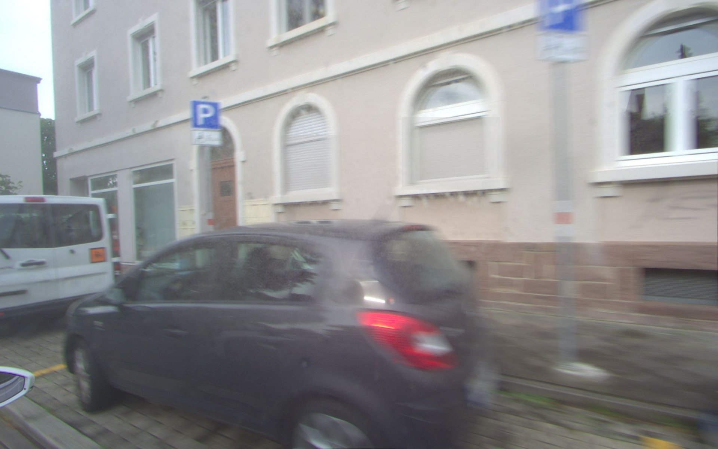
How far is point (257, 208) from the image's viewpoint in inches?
305

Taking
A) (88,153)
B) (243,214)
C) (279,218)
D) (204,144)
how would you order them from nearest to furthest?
1. (204,144)
2. (279,218)
3. (243,214)
4. (88,153)

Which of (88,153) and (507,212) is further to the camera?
(88,153)

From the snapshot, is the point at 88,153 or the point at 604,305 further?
the point at 88,153

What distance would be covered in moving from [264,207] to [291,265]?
5782 mm

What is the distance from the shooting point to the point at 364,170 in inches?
247

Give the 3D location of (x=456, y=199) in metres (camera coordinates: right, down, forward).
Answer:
(1.46, -0.46, 5.50)

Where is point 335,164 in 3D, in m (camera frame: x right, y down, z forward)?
(-0.43, -1.15, 6.61)

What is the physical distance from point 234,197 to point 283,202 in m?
1.83

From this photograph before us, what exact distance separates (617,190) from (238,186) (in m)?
6.75

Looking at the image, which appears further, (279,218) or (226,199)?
(226,199)

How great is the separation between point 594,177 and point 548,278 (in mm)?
1339

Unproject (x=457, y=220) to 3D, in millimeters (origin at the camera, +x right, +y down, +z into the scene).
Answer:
(1468, -160, 5519)

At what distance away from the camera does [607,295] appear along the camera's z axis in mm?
4488

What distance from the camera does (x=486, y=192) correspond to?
522 centimetres

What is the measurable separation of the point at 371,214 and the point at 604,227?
3321mm

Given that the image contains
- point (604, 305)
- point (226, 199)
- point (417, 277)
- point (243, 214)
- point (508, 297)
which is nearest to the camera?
point (417, 277)

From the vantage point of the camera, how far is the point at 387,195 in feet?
20.1

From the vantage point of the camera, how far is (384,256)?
1.97m

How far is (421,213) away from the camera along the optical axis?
229 inches

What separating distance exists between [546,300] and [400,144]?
9.94 ft

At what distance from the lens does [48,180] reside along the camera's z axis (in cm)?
3945

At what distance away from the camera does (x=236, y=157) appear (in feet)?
26.2
